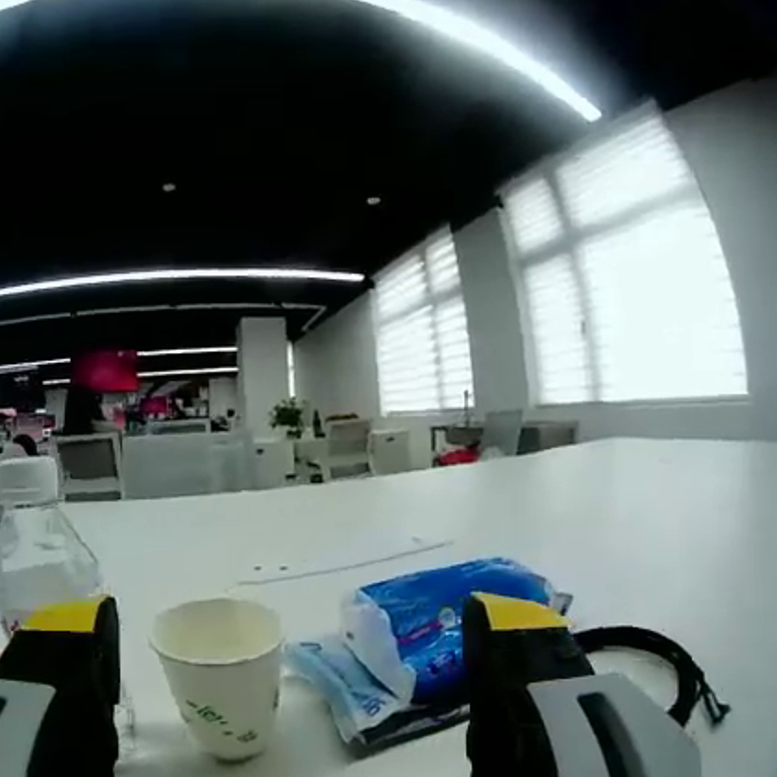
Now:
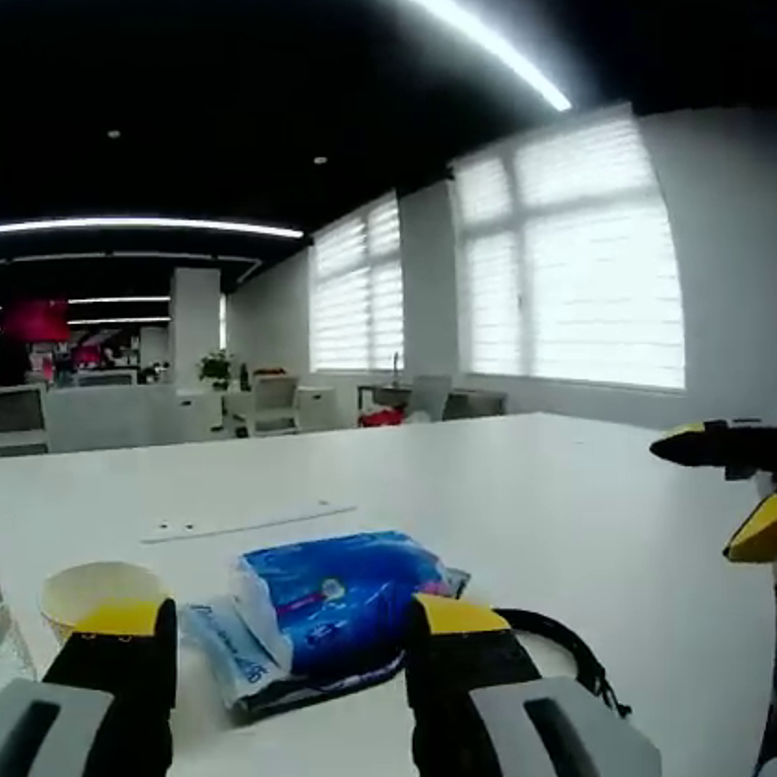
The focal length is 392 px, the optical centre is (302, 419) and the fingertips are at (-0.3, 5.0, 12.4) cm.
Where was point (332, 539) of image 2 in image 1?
[447, 567]
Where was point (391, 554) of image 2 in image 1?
[503, 578]
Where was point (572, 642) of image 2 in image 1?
[672, 652]
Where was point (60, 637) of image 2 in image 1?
[176, 675]
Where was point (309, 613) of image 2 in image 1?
[429, 642]
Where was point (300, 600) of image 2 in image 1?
[419, 630]
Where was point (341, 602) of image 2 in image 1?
[456, 630]
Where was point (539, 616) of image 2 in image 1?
[644, 631]
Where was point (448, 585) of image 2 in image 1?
[558, 606]
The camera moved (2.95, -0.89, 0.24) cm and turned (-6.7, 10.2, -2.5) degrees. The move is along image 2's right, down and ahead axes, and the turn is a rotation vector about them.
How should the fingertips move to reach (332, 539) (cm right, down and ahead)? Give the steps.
Match in image 1: (447, 567)
Lens distortion: too large to triangulate
Depth ≈ 26.7 cm
Right of the camera ≈ 2.1 cm
Down from the camera ≈ 8.4 cm
From the fingertips = (right, down, depth) - fingertips = (2.1, 8.4, 26.7) - (-0.3, 5.0, 12.4) = (2.4, 3.4, 14.3) cm
Between the fingers? no
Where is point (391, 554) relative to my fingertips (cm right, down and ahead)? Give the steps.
Match in image 1: (503, 578)
Lens distortion: too large to triangulate
Depth ≈ 26.7 cm
Right of the camera ≈ 6.5 cm
Down from the camera ≈ 9.7 cm
From the fingertips = (right, down, depth) - fingertips = (6.5, 9.7, 26.7) - (-0.3, 5.0, 12.4) = (6.8, 4.7, 14.3) cm
Between the fingers? no
